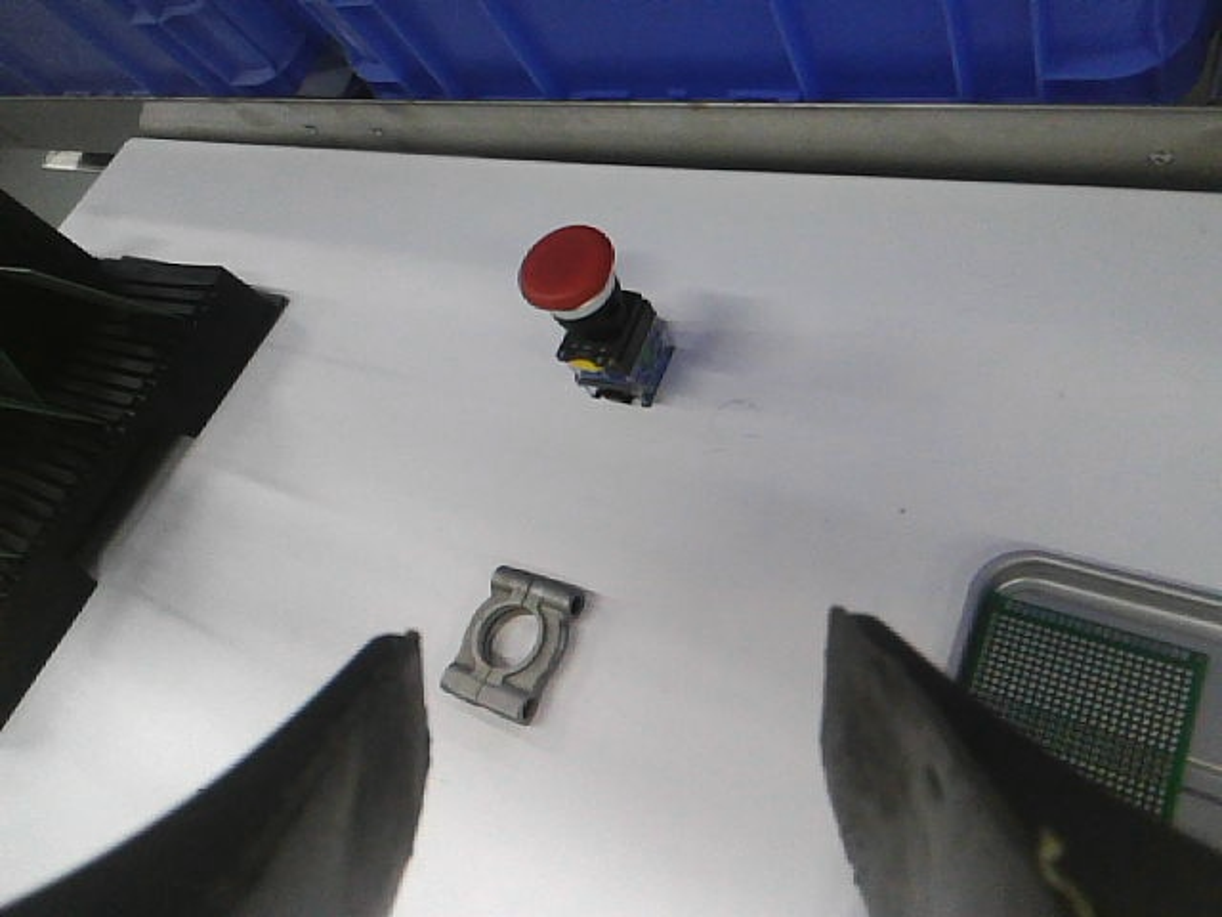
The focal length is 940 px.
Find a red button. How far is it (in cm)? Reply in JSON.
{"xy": [569, 262], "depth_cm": 34.7}
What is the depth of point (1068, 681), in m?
0.282
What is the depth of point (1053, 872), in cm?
6.4
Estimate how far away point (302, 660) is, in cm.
39.8
